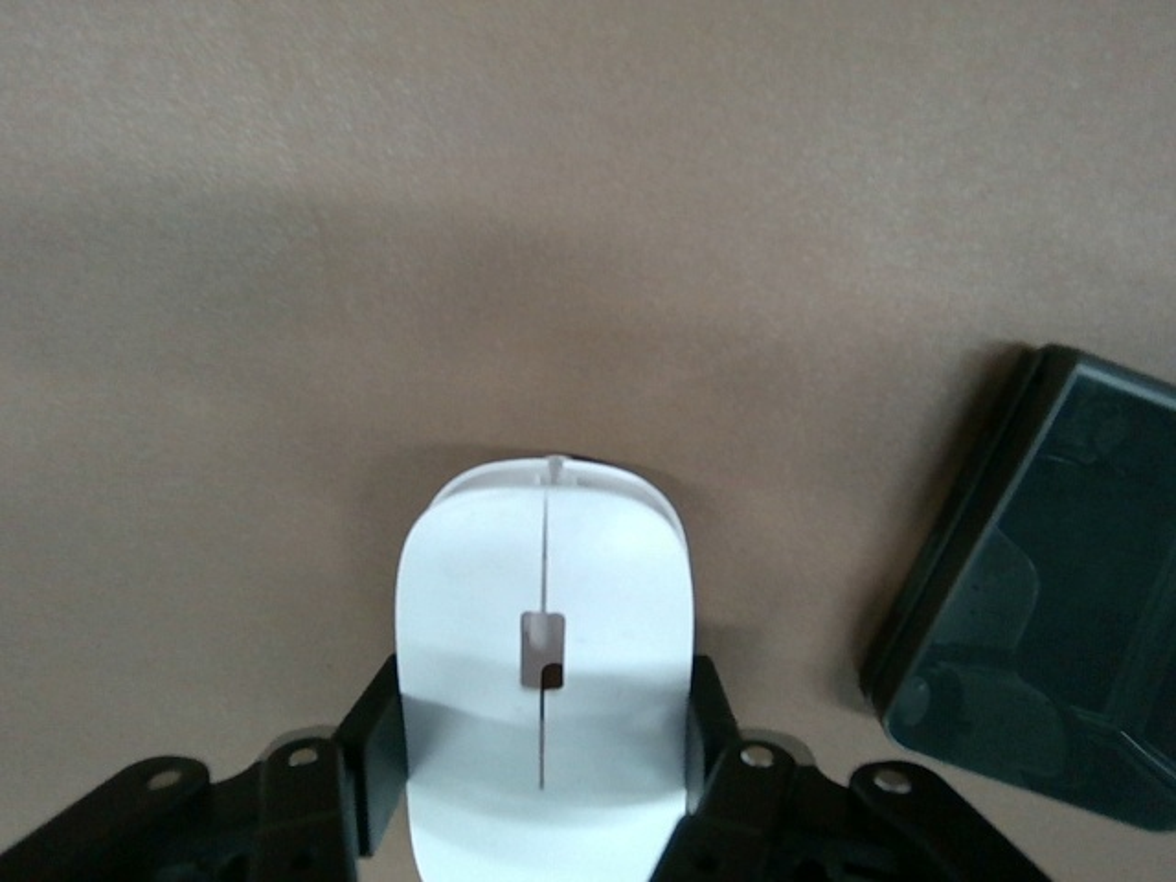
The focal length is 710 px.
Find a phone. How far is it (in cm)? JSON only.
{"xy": [1039, 587], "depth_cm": 13.4}
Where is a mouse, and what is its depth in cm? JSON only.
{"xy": [541, 680], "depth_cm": 13.5}
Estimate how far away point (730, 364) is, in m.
0.14
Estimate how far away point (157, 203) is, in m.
0.13
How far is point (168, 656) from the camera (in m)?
0.16
